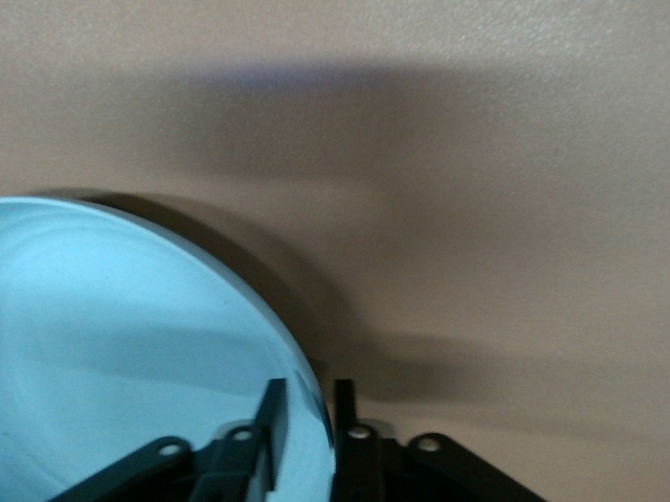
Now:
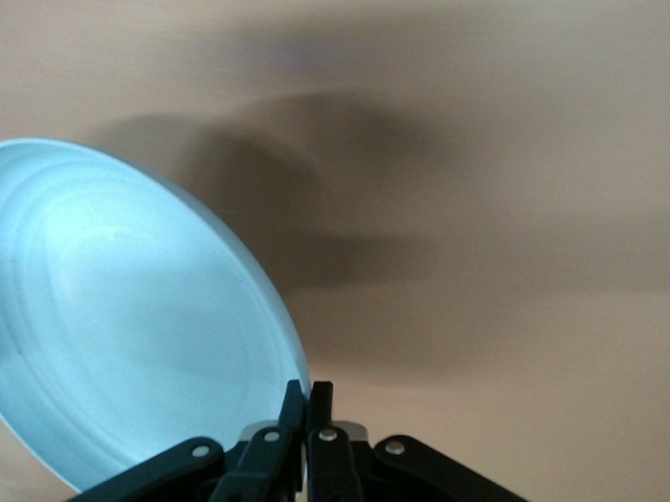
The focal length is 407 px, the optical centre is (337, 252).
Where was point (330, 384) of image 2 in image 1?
on the gripper
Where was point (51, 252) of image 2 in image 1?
out of view
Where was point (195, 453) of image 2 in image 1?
on the gripper
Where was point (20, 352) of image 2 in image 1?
out of view
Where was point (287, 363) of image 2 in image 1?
moved
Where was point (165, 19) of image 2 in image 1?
out of view
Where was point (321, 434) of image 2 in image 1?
on the gripper
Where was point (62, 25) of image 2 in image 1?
out of view
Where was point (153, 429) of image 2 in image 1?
out of view
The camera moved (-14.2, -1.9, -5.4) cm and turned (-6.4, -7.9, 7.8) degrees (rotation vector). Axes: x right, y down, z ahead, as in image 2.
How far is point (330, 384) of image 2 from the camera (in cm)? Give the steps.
In image 1: it moves with the camera, so can't triangulate
Depth by eye ≈ 15.6 cm
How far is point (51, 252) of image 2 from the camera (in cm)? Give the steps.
In image 1: out of view, so can't triangulate
Depth by eye ≈ 18.4 cm
